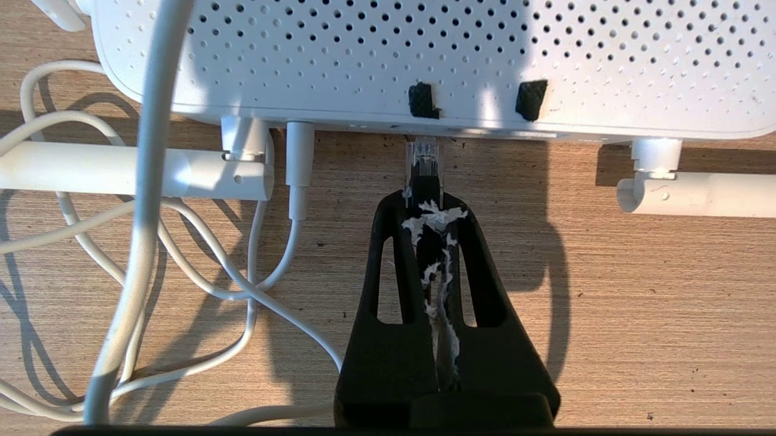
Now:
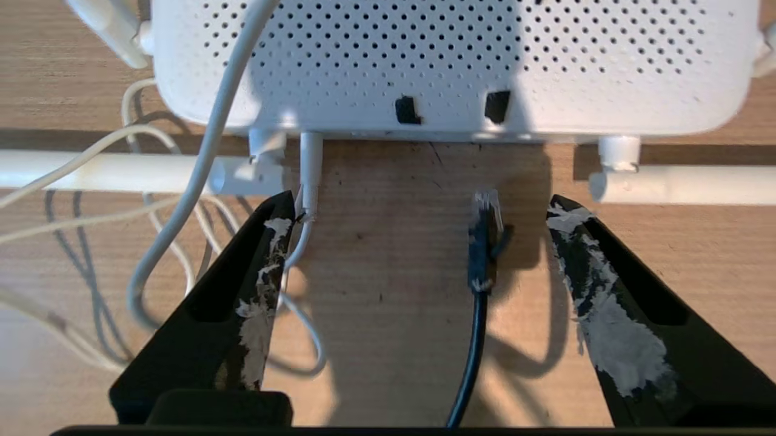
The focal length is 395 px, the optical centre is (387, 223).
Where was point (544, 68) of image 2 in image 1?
[587, 54]
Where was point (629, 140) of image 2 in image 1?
[671, 143]
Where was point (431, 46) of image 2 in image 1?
[455, 21]
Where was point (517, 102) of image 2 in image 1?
[554, 94]
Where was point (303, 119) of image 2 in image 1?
[293, 106]
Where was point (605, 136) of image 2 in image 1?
[645, 137]
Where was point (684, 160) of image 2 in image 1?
[715, 166]
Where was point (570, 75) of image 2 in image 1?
[616, 65]
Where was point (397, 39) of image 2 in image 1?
[413, 11]
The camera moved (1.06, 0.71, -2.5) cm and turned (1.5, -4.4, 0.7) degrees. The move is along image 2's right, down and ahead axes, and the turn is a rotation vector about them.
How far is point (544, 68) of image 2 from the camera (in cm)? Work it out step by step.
Same point in image 1: (587, 54)
Lens distortion: small
Corrected for the turn = (587, 54) rotated by (-1.5, 4.4, -0.7) degrees = (622, 56)
Parallax in x = 622 − 544 = 78 px
Pixels from centre = 622 − 387 = 235 px
Depth = (focal length × move right − pixels from centre × move ahead) / parallax = (395 × 1.06 − 235 × (-2.5)) / 78 = (418.7 − (-587.5)) / 78 = 1006.2 / 78 = 12.9 cm
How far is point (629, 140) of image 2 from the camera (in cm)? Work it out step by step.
Same point in image 1: (671, 143)
Lens distortion: small
Corrected for the turn = (671, 143) rotated by (-1.5, 4.4, -0.7) degrees = (717, 145)
Parallax in x = 717 − 629 = 88 px
Pixels from centre = 717 − 387 = 330 px
Depth = (focal length × move right − pixels from centre × move ahead) / parallax = (395 × 1.06 − 330 × (-2.5)) / 88 = (418.7 − (-825)) / 88 = 1243.7 / 88 = 14.1 cm
